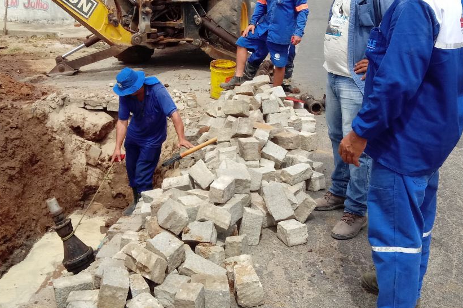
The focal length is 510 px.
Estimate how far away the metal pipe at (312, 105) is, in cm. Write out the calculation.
Opposite edges: (300, 97), (324, 109)
True span ≈ 36.8 cm
Span in pixels = sqrt((324 - 300)^2 + (109 - 97)^2) = 27 px
Distance = focal length * true span / span in pixels = 510 * 36.8 / 27 = 695.1 cm
